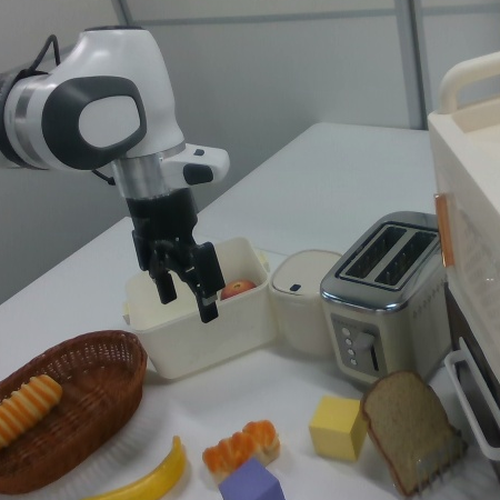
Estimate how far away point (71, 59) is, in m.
0.669
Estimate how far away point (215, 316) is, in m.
0.813
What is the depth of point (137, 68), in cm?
69.3
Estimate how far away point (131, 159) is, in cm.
72.7
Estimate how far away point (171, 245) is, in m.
0.793
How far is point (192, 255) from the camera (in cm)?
76.1
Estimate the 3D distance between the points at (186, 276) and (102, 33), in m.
0.280
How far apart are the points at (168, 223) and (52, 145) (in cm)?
17.0
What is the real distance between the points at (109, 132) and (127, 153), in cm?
6.7
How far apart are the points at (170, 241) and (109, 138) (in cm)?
16.9
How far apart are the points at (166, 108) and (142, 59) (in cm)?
5.7
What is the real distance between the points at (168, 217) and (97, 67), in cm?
18.2
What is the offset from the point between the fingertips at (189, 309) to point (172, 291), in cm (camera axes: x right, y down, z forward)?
-2.7, -2.1, 3.0
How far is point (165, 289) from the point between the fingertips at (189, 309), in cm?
4.7
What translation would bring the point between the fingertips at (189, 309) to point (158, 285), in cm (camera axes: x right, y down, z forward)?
-4.2, -3.0, 1.2
